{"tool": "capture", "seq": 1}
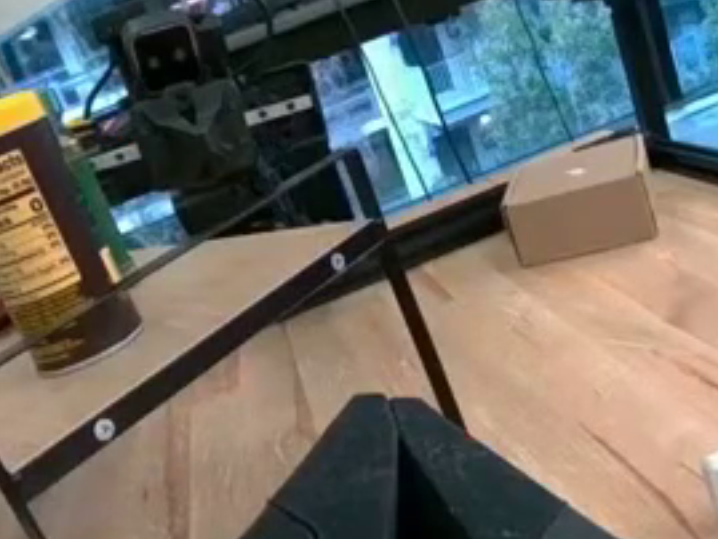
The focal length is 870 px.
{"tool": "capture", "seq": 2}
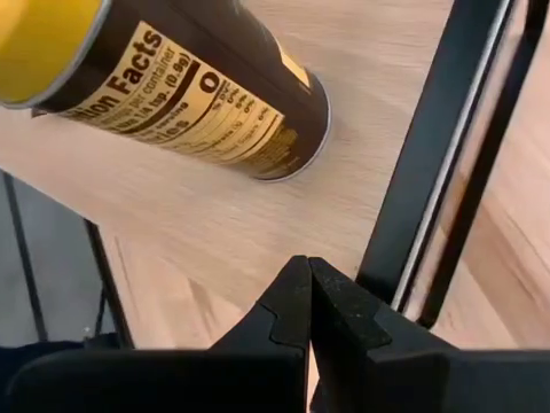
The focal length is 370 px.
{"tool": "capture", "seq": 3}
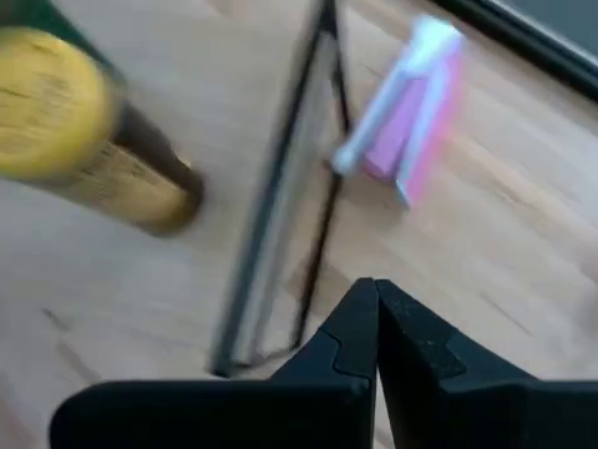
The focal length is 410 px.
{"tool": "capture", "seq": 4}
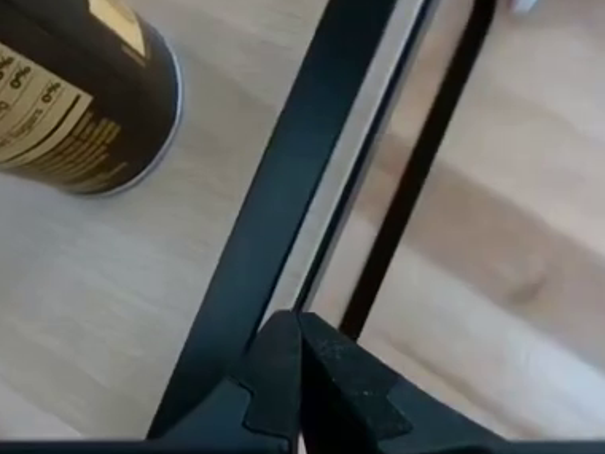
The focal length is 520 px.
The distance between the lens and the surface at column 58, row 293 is 0.30m.
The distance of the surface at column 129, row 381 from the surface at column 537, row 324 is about 0.21m.
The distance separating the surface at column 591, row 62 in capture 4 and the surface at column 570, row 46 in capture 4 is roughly 0.01m.
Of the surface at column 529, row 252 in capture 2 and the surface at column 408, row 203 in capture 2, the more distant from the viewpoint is the surface at column 529, row 252 in capture 2.
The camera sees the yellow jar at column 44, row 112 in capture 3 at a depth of 0.22m.
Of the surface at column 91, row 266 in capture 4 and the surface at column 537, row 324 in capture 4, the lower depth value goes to the surface at column 537, row 324 in capture 4.
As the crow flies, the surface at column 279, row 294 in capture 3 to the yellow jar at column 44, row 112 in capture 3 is 0.22m.
